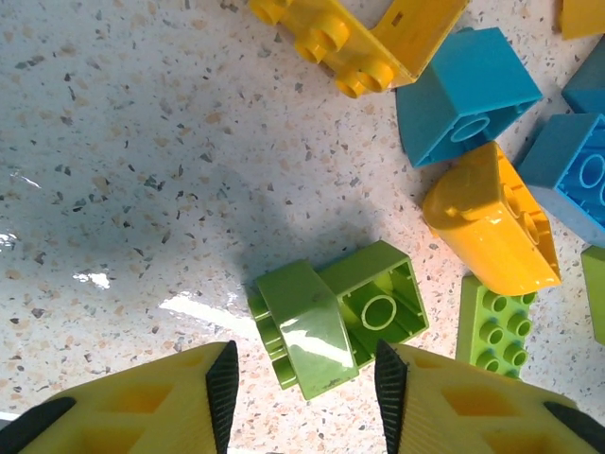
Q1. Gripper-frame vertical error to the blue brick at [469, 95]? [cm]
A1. up by 5.8 centimeters

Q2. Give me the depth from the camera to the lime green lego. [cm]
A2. approx. 10.8 centimeters

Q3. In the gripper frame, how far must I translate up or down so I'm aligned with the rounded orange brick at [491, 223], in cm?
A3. up by 2.0 centimeters

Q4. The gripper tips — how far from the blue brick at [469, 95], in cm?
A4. approx. 8.8 centimeters

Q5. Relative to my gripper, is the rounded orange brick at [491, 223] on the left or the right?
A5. right

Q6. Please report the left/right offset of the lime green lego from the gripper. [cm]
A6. right by 0.8 centimeters

